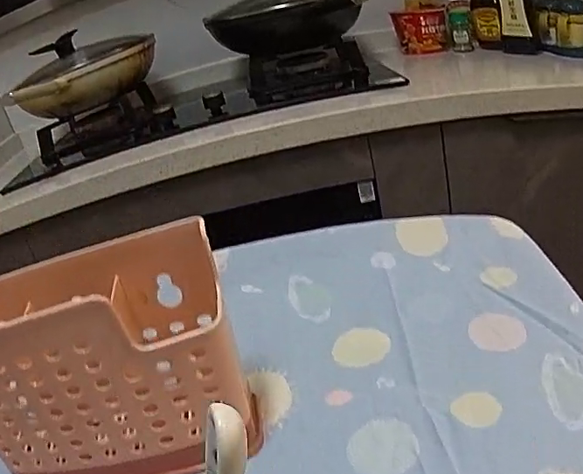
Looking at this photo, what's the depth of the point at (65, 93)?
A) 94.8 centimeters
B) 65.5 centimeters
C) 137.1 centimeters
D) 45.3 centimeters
A
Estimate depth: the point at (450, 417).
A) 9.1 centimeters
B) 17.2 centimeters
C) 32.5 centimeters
C
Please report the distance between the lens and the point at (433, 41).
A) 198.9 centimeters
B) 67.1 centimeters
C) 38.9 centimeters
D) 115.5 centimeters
D
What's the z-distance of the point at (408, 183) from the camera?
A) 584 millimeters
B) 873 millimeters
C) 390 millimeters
B
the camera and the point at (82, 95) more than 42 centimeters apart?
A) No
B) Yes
B
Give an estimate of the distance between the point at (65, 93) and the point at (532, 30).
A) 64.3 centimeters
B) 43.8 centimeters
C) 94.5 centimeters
C
